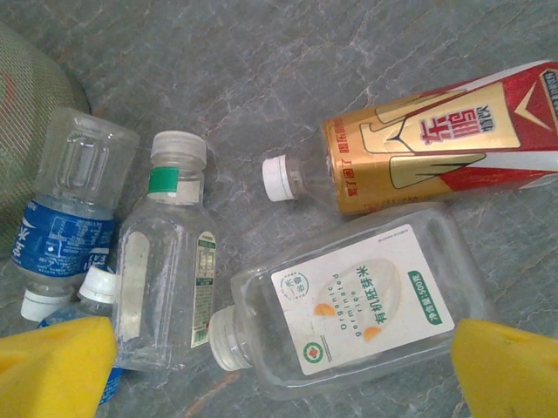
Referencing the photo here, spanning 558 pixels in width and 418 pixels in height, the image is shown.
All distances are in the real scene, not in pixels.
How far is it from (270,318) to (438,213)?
0.114 m

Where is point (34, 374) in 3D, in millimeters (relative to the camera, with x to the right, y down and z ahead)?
(-48, 33, 65)

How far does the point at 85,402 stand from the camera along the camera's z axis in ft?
0.266

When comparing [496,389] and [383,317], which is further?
[383,317]

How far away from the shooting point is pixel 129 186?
29.9cm

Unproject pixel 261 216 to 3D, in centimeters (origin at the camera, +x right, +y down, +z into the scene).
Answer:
(-1.6, 0.8, 26.8)

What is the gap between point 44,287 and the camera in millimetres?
251

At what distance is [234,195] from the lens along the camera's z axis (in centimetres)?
27.6

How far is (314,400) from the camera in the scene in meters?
0.236

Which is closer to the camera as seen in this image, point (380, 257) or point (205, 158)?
point (380, 257)

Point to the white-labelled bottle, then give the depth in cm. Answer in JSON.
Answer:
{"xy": [357, 305], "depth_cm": 19.3}

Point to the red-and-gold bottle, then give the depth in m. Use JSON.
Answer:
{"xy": [445, 140], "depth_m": 0.185}

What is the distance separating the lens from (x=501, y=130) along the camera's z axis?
0.179 meters

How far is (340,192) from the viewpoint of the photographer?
0.202m

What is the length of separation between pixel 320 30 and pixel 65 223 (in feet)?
0.820

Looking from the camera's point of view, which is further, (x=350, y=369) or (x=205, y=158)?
(x=205, y=158)

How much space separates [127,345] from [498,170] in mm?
245

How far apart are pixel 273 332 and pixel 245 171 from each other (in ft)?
0.429

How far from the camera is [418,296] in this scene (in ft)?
0.608
